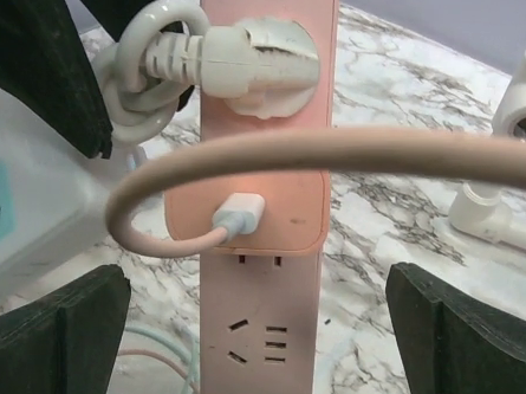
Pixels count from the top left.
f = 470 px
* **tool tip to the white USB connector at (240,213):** 2.5 cm.
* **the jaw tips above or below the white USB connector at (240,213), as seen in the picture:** Below.
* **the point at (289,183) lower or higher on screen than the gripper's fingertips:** Higher.
